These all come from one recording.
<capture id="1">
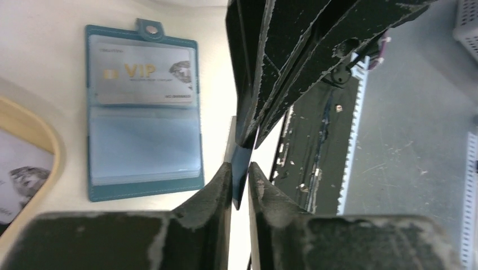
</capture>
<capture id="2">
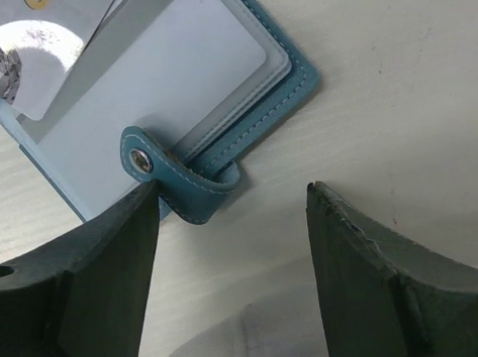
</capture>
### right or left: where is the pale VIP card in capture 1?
Left.

